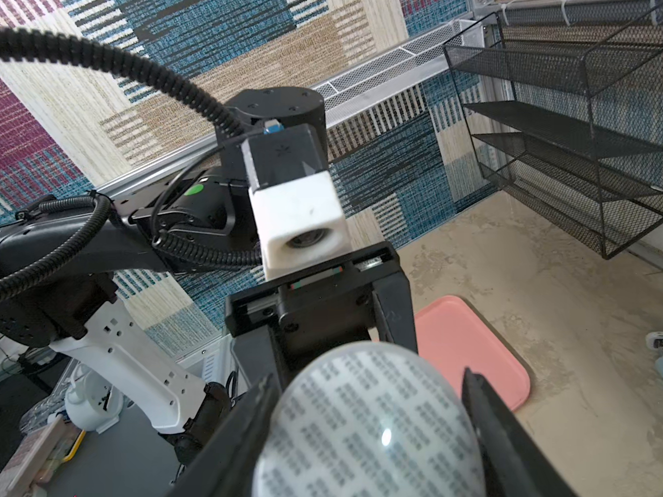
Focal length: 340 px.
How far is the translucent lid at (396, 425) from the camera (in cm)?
7.7
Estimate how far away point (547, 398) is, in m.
0.46
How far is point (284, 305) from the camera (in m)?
0.19
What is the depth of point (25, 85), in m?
0.55
